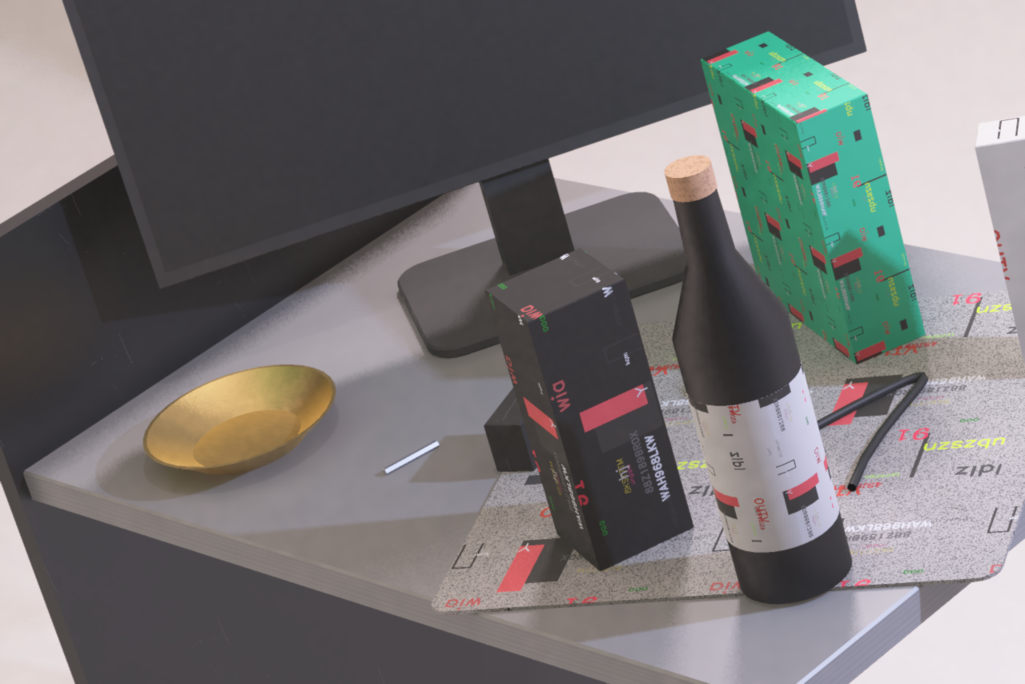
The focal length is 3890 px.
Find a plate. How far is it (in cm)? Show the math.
Position in the image: (240, 420)
Endpoints: (147, 453), (336, 390)
Apparent span = √((336 - 147)² + (453 - 390)²) = 199 px
Real span ≈ 14.9 cm
Distance from the camera = focal length · real span / apparent span = 3890 · 14.9 / 199 = 291.3 cm
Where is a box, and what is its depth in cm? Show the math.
Position in the image: (590, 408)
Endpoints: (548, 262), (634, 554)
Apparent span = √((634 - 548)² + (554 - 262)²) = 304 px
Real span ≈ 20.6 cm
Distance from the camera = focal length · real span / apparent span = 3890 · 20.6 / 304 = 263.6 cm
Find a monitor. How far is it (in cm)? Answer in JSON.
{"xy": [409, 124], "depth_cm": 296.5}
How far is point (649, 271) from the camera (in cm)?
298.5
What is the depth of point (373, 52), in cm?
293.6
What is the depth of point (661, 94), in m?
3.000
